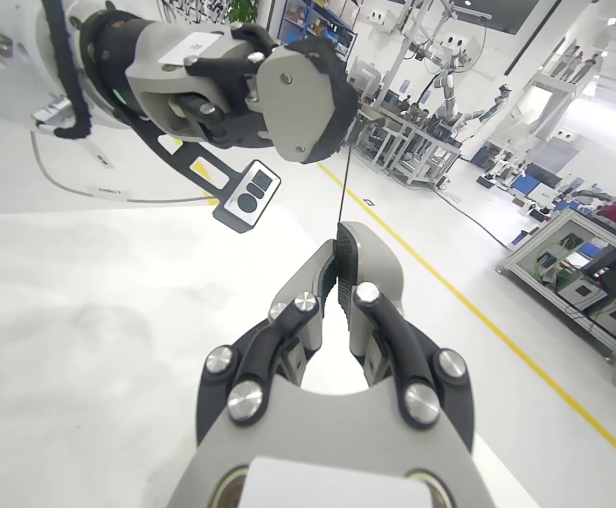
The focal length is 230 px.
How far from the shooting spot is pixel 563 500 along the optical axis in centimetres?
95.4

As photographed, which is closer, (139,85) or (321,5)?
(139,85)

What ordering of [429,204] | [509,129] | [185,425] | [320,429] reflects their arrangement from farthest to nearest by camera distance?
1. [509,129]
2. [429,204]
3. [185,425]
4. [320,429]

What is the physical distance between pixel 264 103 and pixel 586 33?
7.170 metres

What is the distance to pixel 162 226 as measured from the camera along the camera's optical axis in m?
0.450

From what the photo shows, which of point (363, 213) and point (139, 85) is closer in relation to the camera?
point (139, 85)

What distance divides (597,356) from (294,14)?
19.879 ft

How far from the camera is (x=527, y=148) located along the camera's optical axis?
14.762ft

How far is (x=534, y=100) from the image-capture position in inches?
163.42

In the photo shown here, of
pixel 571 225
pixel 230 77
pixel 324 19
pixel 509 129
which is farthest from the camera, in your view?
pixel 509 129

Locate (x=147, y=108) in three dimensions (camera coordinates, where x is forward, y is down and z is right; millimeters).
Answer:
(137, -83, -89)

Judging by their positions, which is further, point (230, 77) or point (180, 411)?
point (180, 411)

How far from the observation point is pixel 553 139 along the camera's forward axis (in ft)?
14.011

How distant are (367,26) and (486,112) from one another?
3173 mm

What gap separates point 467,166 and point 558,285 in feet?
14.830

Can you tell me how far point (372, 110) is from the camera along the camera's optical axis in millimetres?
3405

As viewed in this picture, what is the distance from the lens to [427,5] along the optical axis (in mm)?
2800

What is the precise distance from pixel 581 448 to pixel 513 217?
465.2cm

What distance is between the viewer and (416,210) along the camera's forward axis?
292.8cm

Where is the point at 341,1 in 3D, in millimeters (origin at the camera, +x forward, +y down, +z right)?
(3599, -4328, 587)

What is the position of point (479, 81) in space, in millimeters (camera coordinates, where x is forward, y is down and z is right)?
(3948, -3421, 3399)

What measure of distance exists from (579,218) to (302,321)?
126.32 inches

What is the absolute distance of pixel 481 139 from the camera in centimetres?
493.9
